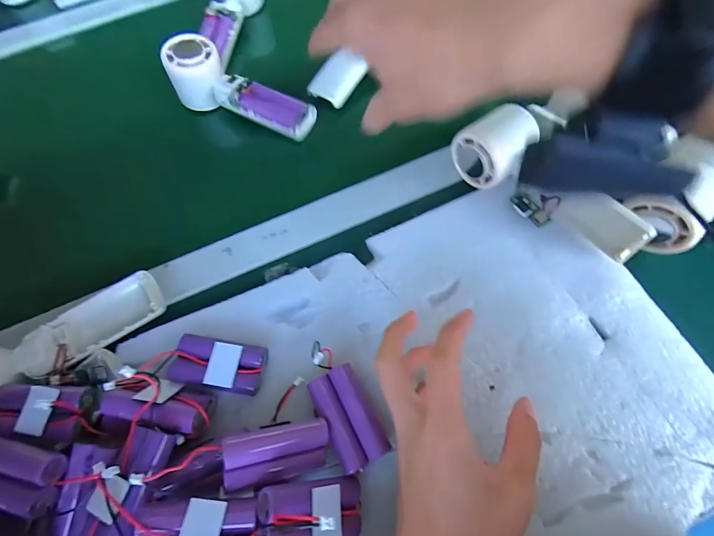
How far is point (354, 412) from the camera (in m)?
0.249
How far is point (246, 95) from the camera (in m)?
0.369
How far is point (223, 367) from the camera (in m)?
0.261
